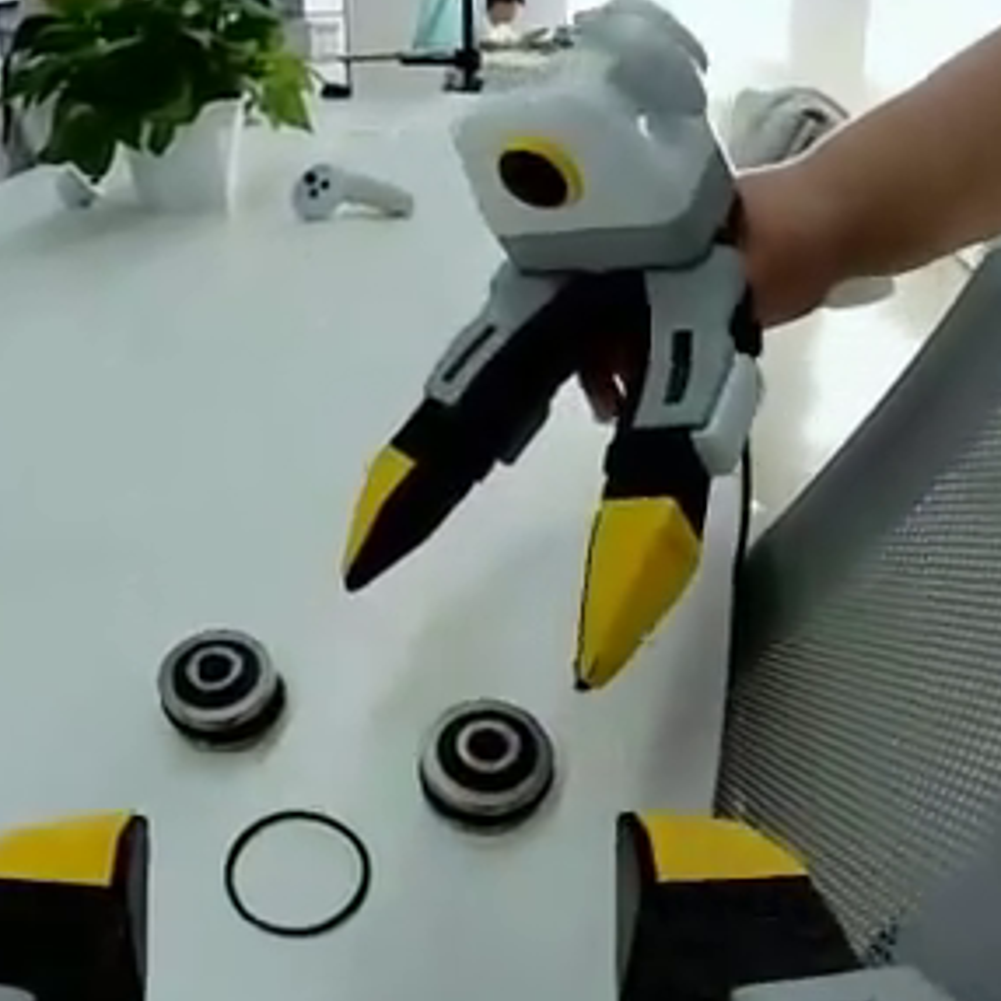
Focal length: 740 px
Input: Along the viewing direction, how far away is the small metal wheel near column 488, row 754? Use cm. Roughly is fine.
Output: approximately 22 centimeters
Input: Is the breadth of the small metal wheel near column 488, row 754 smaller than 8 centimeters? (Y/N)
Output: Y
